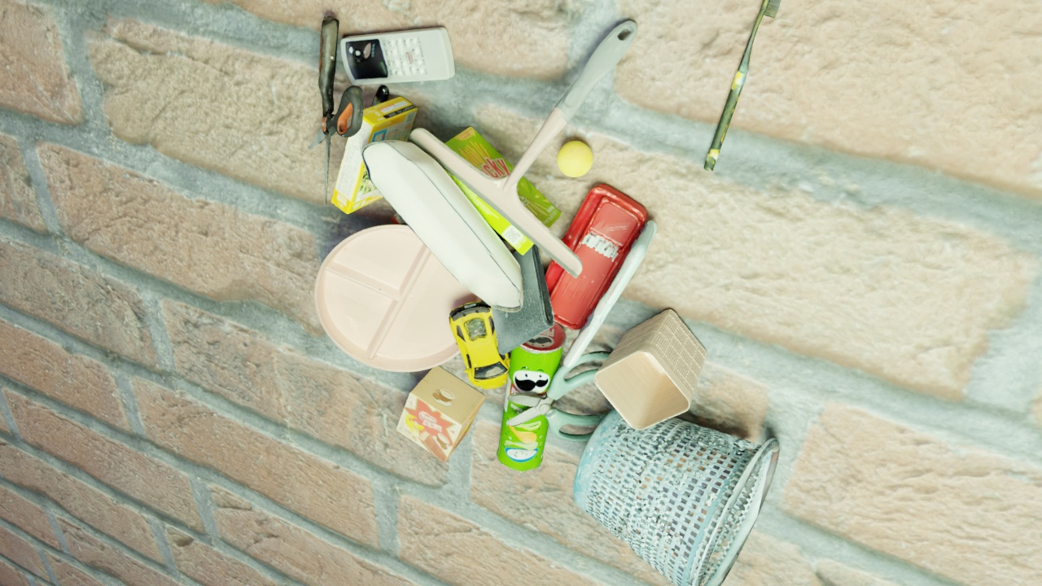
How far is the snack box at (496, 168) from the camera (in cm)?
88.4
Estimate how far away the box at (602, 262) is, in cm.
88.2
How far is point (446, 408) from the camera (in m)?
1.092
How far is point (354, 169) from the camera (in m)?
0.919
